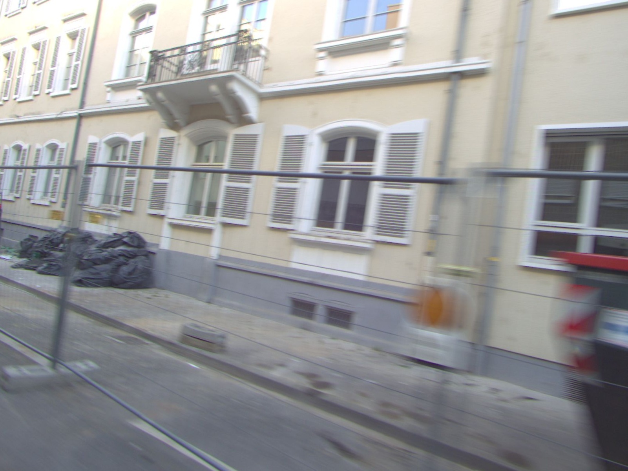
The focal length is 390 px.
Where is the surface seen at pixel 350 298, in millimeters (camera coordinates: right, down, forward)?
(689, 1125, 7165)

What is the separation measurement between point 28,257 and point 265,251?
29.0 ft

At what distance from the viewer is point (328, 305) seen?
742 centimetres

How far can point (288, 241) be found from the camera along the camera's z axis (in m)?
8.16

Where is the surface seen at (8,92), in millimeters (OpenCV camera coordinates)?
(-12833, -5772, 17186)

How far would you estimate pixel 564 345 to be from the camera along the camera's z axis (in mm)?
5394

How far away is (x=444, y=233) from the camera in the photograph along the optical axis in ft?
21.1

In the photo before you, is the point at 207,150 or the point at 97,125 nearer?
the point at 207,150

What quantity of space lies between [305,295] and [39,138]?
13509mm

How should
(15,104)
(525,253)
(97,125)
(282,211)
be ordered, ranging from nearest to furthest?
(525,253), (282,211), (97,125), (15,104)

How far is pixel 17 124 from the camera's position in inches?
648

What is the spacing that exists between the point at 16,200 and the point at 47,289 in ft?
31.0

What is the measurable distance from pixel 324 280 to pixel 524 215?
3656 mm

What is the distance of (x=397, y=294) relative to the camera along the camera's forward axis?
22.0 feet

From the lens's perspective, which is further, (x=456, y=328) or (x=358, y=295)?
(x=358, y=295)

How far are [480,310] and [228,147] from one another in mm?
6521

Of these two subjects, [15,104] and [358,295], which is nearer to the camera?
[358,295]

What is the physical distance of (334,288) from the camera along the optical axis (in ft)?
24.1

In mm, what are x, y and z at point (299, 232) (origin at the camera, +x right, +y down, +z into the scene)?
(-295, -61, 8045)

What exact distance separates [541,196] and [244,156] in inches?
243

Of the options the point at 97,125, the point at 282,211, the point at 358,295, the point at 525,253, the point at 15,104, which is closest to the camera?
the point at 525,253

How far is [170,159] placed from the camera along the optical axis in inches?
413

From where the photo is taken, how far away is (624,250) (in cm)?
1195
